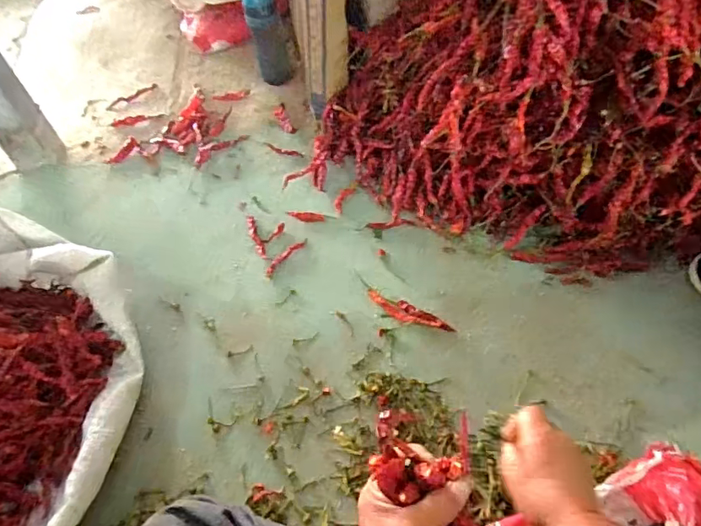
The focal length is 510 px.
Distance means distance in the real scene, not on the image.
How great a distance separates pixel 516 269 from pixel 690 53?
1.129ft

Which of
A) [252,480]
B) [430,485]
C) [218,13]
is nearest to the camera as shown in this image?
[430,485]

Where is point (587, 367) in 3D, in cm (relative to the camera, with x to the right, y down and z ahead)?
(30.8, 13.6, 66.7)

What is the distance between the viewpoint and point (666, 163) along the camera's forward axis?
688mm

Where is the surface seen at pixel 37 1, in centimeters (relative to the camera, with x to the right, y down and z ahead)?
(-115.1, -96.4, 186.2)

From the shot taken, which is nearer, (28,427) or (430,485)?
(430,485)

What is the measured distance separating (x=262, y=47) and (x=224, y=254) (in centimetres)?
51.9

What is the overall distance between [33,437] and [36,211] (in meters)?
0.49

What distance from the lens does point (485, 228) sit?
2.678 feet

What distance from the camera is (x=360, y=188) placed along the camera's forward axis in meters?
0.91

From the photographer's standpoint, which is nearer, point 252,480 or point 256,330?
point 252,480

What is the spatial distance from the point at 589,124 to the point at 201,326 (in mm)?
636

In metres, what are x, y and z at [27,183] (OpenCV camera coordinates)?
(-0.662, -0.164, 1.046)

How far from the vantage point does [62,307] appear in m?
0.77

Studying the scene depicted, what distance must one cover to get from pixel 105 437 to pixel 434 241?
53.2 centimetres

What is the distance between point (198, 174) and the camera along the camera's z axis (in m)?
1.00

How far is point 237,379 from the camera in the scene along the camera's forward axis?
0.72 m

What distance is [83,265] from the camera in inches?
30.70

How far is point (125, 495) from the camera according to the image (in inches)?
25.09

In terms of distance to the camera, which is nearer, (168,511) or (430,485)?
(430,485)

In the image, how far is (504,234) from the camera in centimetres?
79.7

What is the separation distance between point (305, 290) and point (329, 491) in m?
0.29

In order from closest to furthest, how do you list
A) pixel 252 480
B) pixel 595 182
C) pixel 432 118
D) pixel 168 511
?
pixel 168 511, pixel 252 480, pixel 595 182, pixel 432 118
